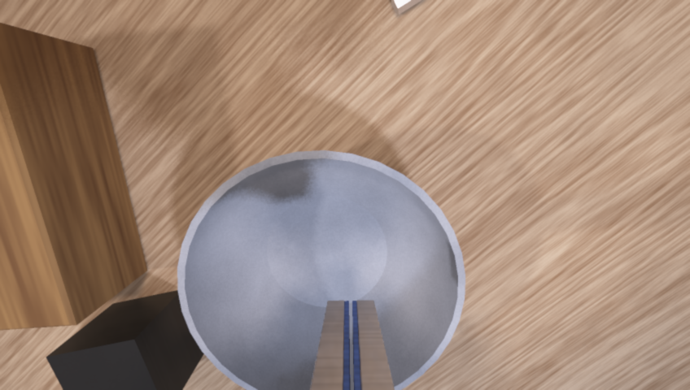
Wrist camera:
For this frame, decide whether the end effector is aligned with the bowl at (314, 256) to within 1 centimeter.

No

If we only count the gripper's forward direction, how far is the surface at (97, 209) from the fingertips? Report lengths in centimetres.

5.3 centimeters

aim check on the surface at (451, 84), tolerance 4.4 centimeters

No

